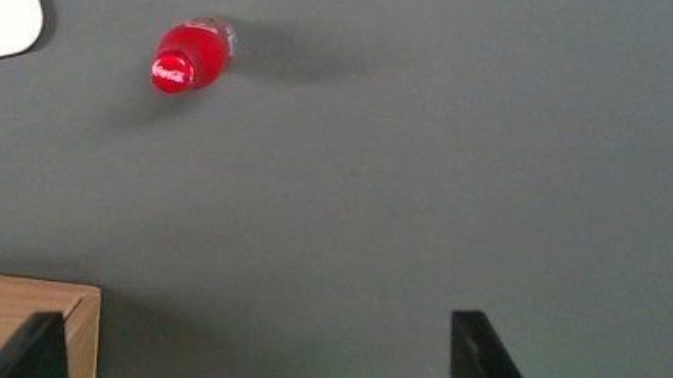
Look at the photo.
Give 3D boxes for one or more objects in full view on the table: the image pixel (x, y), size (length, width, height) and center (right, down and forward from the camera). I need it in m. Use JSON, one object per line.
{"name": "red bottle", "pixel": [192, 55], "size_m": [0.047, 0.044, 0.156], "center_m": [-0.110, -0.111, 0.510]}

